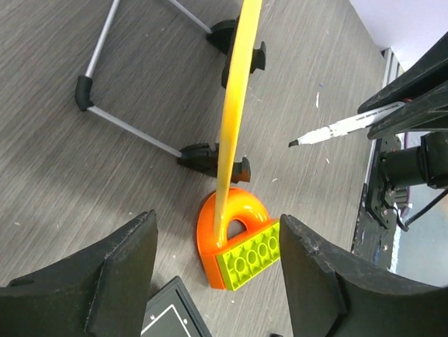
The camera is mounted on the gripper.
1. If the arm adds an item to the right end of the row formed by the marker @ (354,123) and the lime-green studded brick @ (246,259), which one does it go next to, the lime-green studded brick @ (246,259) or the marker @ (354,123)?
The marker.
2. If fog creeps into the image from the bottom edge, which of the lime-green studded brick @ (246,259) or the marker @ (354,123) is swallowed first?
The lime-green studded brick.
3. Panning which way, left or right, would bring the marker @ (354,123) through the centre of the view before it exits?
Right.
